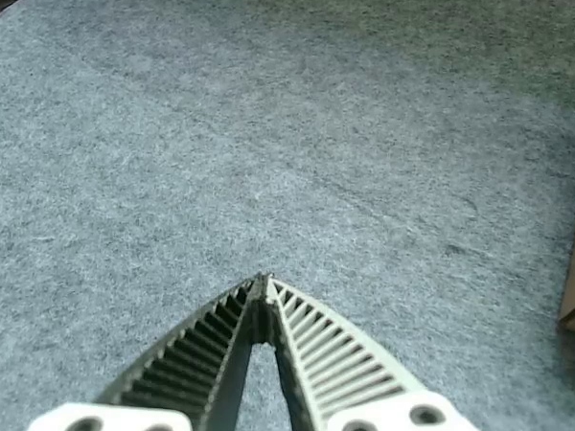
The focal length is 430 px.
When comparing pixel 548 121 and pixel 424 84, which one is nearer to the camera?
pixel 548 121

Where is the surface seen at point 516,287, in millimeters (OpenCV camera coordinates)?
(115, 36, 218)

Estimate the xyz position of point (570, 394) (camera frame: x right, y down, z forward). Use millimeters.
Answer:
(123, 78, 187)

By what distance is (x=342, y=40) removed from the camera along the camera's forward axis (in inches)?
13.57

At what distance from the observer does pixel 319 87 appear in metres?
0.31

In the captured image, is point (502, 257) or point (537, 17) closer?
point (502, 257)

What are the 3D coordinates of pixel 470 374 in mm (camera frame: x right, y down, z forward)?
(82, 71, 194)

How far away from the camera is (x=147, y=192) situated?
10.42 inches

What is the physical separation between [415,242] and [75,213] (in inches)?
7.77

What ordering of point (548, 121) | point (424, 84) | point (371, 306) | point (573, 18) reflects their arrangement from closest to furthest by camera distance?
point (371, 306), point (548, 121), point (424, 84), point (573, 18)

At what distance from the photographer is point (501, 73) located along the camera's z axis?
31.3cm

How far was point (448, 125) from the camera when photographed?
285mm

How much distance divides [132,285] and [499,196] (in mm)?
210

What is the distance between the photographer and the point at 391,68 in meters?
0.32

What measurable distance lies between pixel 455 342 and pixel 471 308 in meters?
0.02

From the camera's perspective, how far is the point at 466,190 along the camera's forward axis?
0.25 metres

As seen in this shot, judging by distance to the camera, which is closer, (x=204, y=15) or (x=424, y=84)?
(x=424, y=84)

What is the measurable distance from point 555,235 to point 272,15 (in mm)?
275

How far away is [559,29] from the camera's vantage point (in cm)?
33.9

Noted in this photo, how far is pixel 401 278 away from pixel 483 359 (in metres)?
0.05

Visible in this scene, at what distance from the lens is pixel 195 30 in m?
0.36

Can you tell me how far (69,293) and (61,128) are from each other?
13.1 centimetres

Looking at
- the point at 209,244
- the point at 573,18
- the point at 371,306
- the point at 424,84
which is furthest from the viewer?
the point at 573,18
